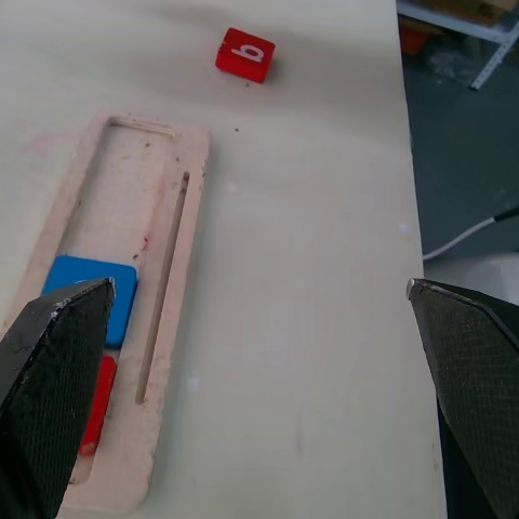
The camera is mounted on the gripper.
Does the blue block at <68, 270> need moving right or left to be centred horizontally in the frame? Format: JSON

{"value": "right"}

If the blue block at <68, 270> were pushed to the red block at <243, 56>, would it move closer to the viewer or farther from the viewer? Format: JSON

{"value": "farther"}

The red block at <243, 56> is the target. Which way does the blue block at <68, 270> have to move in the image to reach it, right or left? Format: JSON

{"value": "right"}

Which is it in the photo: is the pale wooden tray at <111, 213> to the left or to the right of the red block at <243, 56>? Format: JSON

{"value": "left"}

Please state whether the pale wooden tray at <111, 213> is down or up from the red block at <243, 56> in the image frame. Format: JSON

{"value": "down"}

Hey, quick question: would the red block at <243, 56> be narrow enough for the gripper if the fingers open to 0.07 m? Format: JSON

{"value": true}

